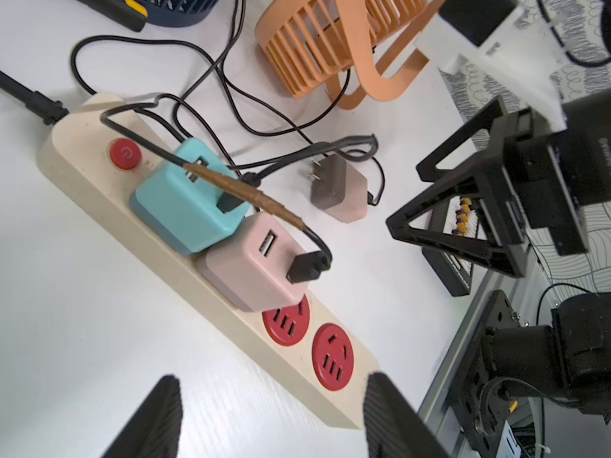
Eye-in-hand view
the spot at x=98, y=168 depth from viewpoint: 17.0 centimetres
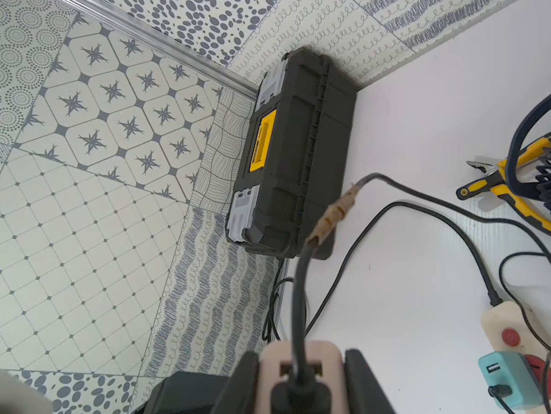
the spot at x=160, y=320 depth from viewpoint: 72.0 centimetres
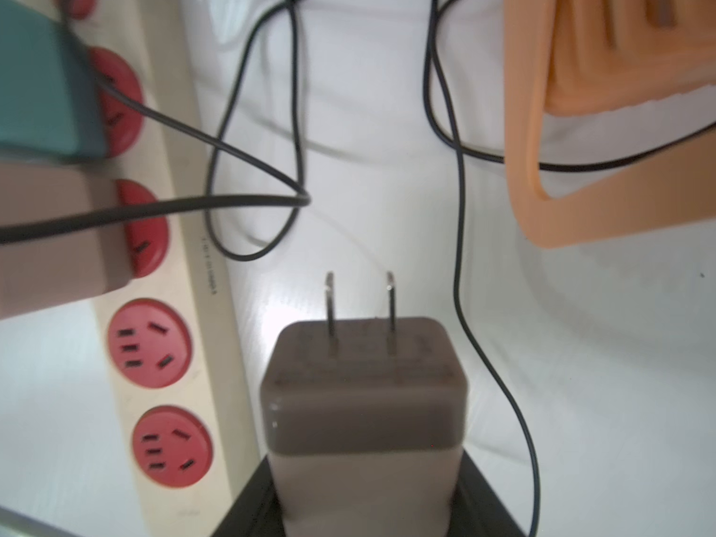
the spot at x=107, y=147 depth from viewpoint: 12.2 centimetres
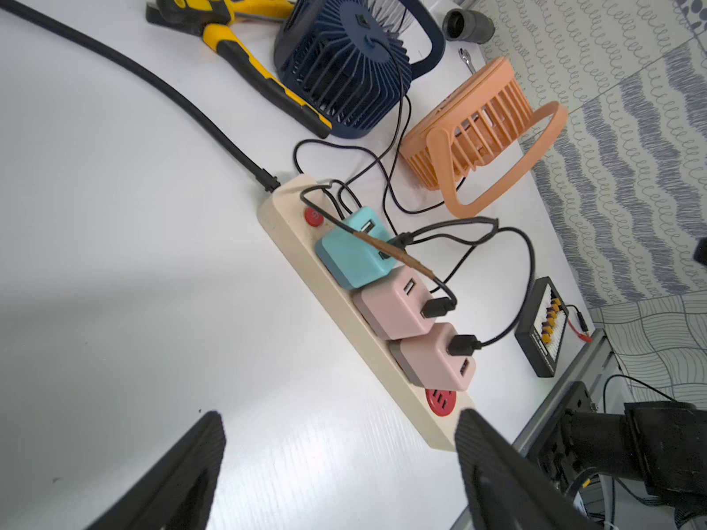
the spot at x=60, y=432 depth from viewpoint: 13.5 centimetres
